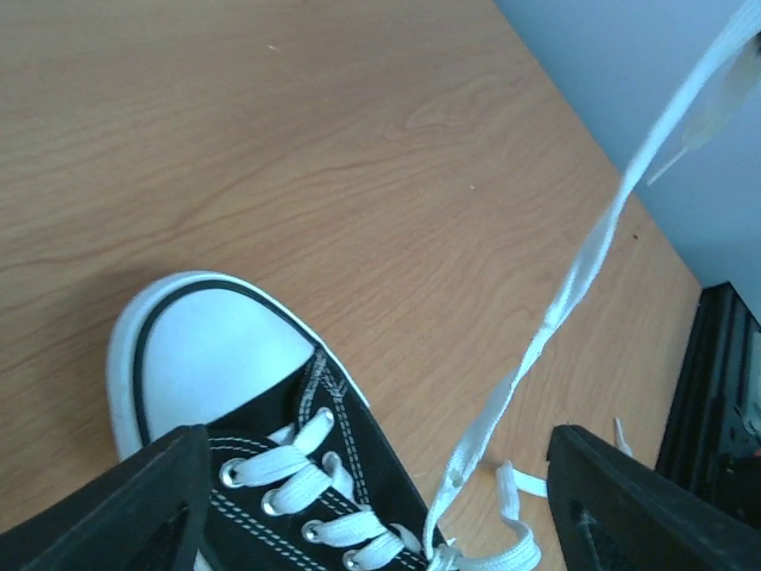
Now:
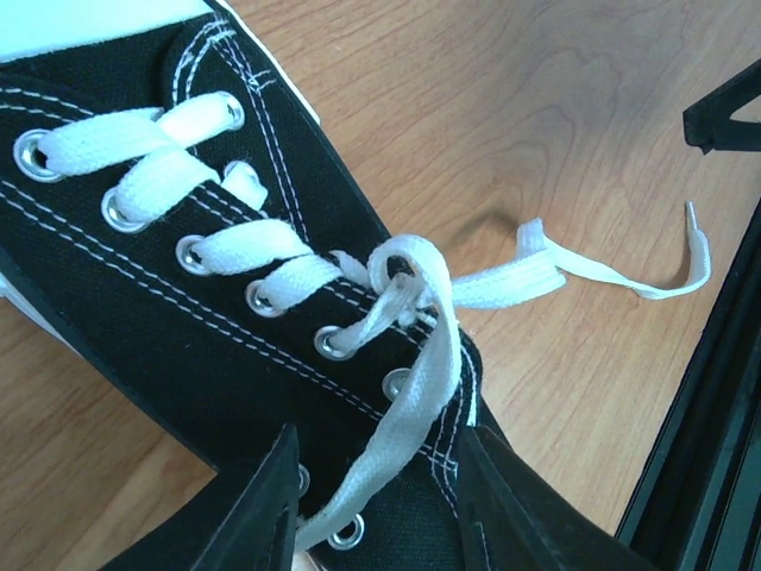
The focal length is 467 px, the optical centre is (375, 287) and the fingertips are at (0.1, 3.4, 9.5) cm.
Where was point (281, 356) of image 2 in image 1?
out of view
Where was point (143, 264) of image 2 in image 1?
[279, 535]
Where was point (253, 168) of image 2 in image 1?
[337, 453]
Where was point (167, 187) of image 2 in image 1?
[307, 494]
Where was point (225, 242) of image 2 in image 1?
[337, 527]
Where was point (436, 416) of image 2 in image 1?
out of view
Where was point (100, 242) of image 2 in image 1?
[257, 522]
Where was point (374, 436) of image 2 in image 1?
out of view
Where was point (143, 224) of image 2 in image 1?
[286, 513]
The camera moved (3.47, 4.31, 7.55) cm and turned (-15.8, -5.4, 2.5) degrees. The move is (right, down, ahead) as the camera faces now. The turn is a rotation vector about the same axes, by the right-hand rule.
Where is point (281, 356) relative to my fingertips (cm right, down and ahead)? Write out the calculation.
Same point in image 1: out of view, so can't triangulate
Depth by eye ≈ 10.4 cm
Right of the camera = (x - centre x) * depth / focal length = (281 - 375) * 10.4 / 467 = -2.1 cm
Down from the camera = (y - centre y) * depth / focal length = (356 - 287) * 10.4 / 467 = 1.5 cm
From the fingertips = (right, down, depth) - fingertips = (-2.1, 1.5, 10.4) - (0.1, 3.4, 9.5) = (-2.2, -1.9, 0.9) cm
Would the fingertips close on that exact spot? no
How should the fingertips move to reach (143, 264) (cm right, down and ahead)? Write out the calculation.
Same point in image 1: (279, 535)
Lens distortion: small
With the camera's turn undone = (279, 535) rotated by (15.8, 5.4, -2.5) degrees = (338, 388)
Shift in x = 338 - 143 = 195 px
Pixels from centre = 338 - 375 = -37 px
Depth = (focal length * move right - pixels from centre * move ahead) / shift = (467 * 3.47 - (-37) * 7.55) / 195 = (1620.49 - (-279.35)) / 195 = 1899.84 / 195 = 9.7 cm
Right of the camera = (x - centre x) * depth / focal length = (143 - 375) * 9.7 / 467 = -4.8 cm
Down from the camera = (y - centre y) * depth / focal length = (264 - 287) * 9.7 / 467 = -0.5 cm
From the fingertips = (right, down, depth) - fingertips = (-4.8, -0.5, 9.7) - (0.1, 3.4, 9.5) = (-4.9, -3.9, 0.2) cm
Would the fingertips close on that exact spot? no
